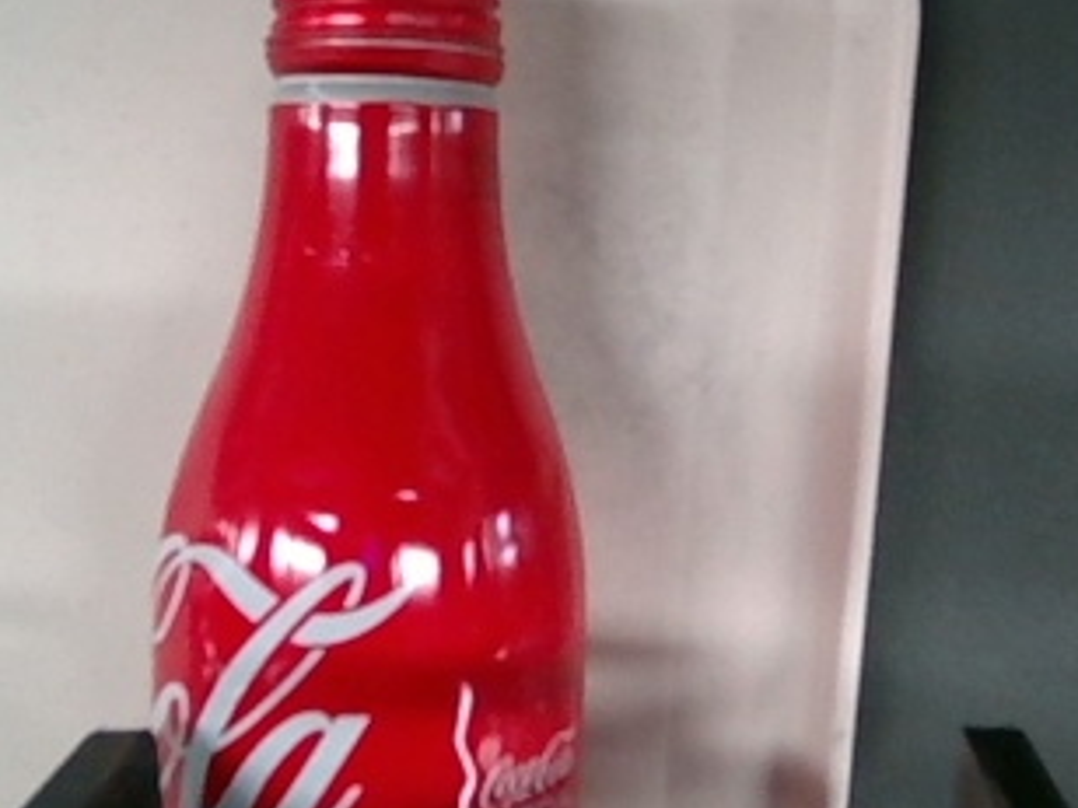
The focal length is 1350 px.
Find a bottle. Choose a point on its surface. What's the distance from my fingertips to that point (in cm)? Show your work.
Where the fingertips would meet: at (544, 755), depth: about 15.5 cm
Bottle: at (365, 606), depth: about 13.9 cm
Forward = object depth - fingertip depth = 13.9 - 15.5 = -1.6 cm
Right of the fingertips: about -1.7 cm
Down from the fingertips: about -2.1 cm
Distance = sqrt(forward^2 + right^2 + down^2) = sqrt((-1.6)^2 + (-1.7)^2 + (-2.1)^2) = 3.1 cm
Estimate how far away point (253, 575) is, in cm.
14.0
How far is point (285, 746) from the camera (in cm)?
13.9
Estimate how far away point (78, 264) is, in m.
0.193
